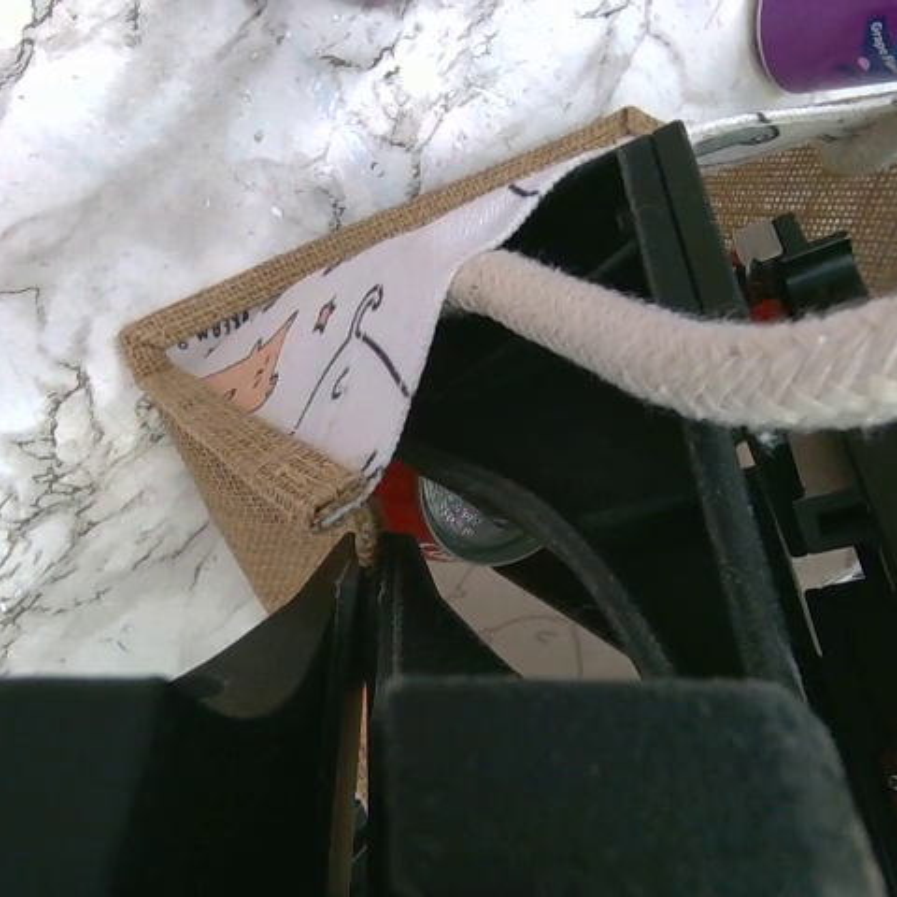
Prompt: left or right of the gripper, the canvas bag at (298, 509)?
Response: Left

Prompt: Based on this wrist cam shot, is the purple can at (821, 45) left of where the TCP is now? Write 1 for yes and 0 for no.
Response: 0

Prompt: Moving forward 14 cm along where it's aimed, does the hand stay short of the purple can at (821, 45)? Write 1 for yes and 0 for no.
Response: 1

